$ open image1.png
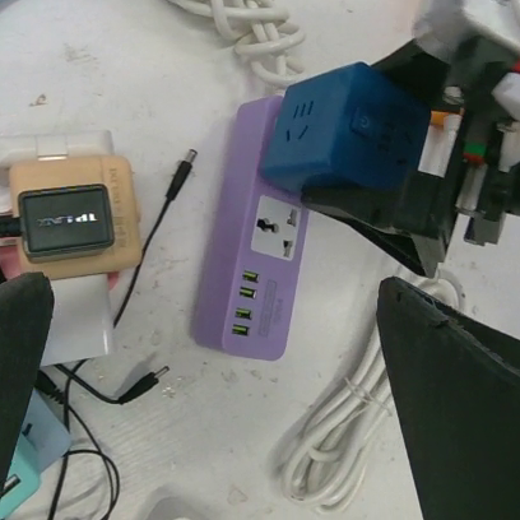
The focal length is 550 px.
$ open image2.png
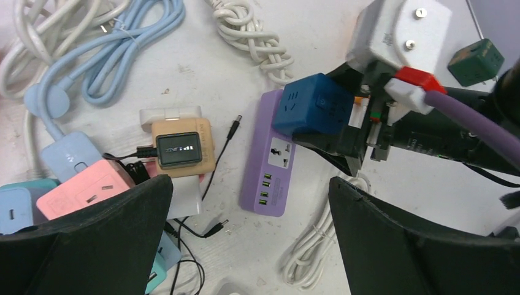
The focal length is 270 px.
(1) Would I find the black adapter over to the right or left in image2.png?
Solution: left
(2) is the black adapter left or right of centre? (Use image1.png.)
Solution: left
